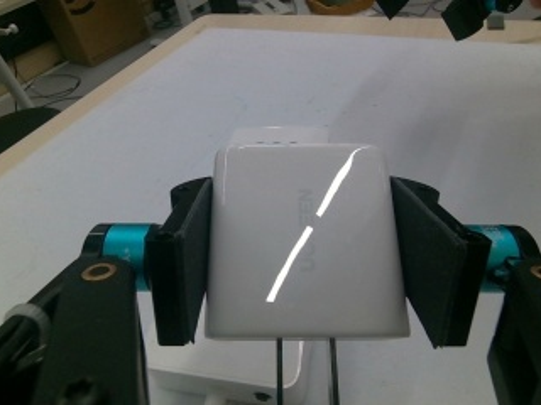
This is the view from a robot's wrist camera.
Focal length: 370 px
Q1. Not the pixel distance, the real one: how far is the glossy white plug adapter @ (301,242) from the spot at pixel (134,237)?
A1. 35 millimeters

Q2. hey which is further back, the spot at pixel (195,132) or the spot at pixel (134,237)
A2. the spot at pixel (195,132)

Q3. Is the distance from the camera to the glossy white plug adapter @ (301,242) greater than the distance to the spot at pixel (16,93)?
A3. no

